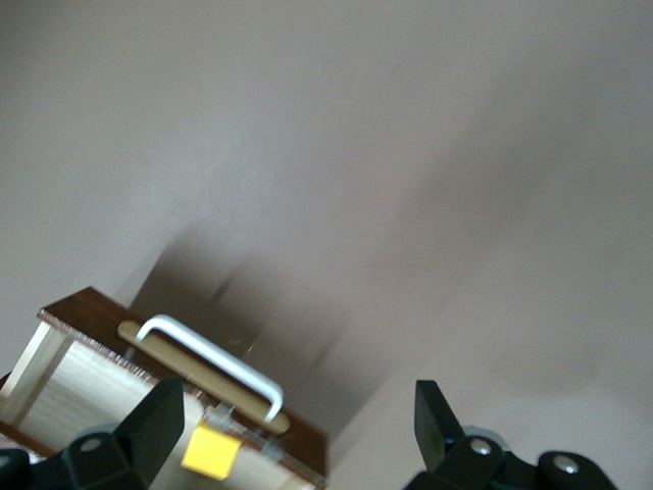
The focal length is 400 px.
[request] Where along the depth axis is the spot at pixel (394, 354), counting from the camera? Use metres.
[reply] It's roughly 0.565m from the lens.
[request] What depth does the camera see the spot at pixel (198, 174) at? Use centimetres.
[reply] The depth is 51.5cm.
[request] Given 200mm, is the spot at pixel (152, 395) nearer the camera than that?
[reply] yes
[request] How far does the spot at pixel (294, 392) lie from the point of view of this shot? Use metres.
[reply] It's about 0.585m away.
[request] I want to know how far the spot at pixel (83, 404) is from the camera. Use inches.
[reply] It's 18.1in away.
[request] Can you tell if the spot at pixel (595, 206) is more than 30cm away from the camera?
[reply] yes
